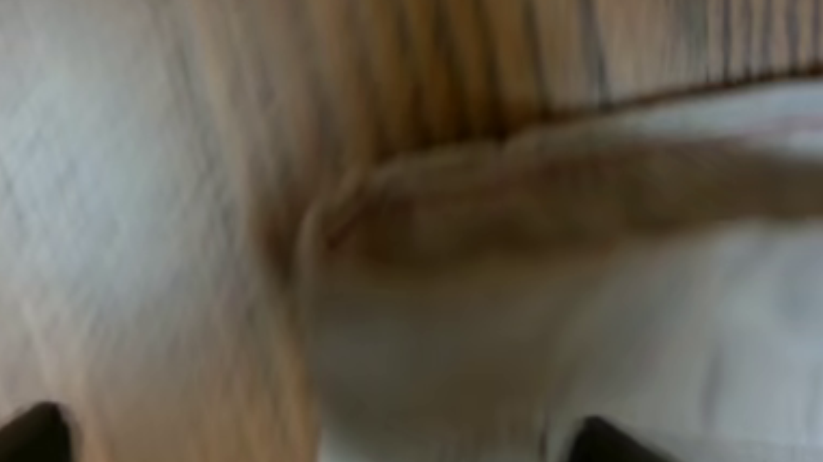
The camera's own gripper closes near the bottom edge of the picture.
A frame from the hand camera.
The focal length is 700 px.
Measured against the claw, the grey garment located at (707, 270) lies right.
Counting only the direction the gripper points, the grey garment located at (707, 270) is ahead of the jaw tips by 31 mm.
